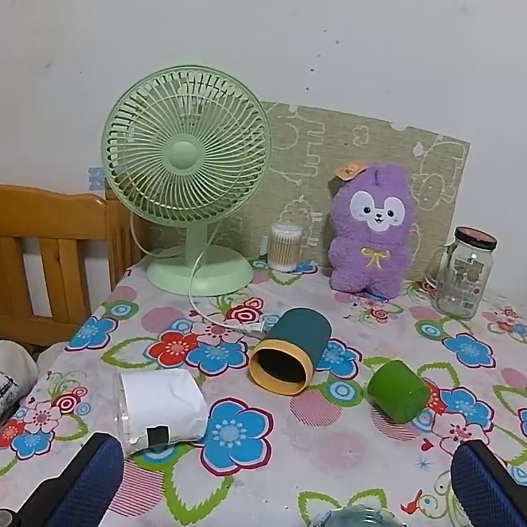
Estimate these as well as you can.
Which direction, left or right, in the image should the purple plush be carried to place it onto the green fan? left
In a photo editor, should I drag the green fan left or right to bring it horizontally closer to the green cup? right
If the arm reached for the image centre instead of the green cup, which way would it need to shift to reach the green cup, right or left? right
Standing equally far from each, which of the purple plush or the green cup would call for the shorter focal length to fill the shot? the purple plush
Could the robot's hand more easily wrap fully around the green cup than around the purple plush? yes
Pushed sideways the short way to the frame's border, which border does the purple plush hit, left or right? right
